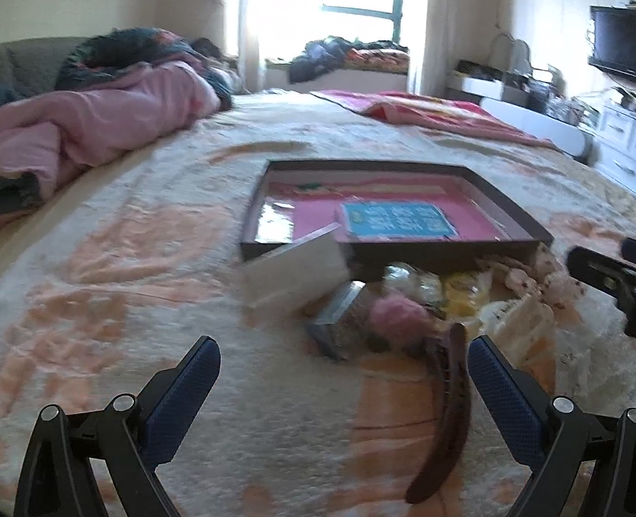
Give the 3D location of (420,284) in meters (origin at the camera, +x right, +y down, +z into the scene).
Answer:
(0.071, 0.018, 0.203)

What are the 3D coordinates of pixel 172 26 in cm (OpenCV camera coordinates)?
(-139.6, -210.5, 194.6)

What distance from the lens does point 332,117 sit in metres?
0.894

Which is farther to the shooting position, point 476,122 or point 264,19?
point 264,19

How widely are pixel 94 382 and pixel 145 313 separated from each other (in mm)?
69

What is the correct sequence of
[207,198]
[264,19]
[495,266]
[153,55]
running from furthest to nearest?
[264,19], [153,55], [207,198], [495,266]

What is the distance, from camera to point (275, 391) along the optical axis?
0.157 meters

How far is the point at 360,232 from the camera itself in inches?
12.13

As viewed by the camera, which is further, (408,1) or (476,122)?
(408,1)

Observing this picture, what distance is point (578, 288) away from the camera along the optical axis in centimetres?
16.4

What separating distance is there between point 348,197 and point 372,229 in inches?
3.49

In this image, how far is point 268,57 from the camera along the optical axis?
2478 mm

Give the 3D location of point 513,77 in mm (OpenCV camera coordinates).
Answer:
(1636, -1561, 1851)

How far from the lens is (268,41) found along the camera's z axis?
2.447m

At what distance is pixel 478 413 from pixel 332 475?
3.51 inches

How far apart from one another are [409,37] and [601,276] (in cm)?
333.3

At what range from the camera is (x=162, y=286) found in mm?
233

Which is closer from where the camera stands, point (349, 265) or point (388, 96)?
point (349, 265)

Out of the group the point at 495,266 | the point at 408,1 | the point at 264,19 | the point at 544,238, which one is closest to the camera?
the point at 495,266

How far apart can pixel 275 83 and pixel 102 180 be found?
2484 mm

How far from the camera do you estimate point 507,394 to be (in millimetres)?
70

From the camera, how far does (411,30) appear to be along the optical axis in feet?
7.588

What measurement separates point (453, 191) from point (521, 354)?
31.8 cm
